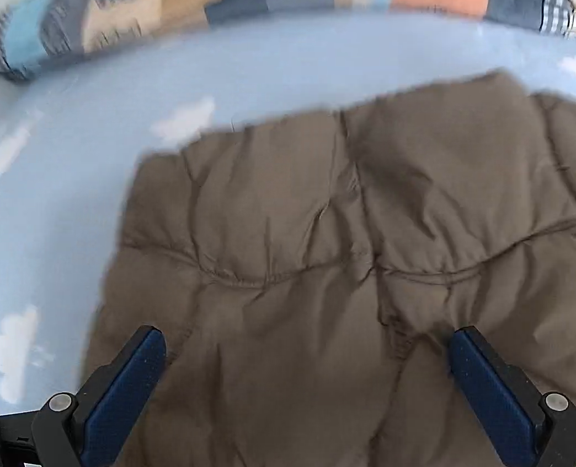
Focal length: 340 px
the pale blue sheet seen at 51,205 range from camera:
12 inches
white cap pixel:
Can't see any white cap
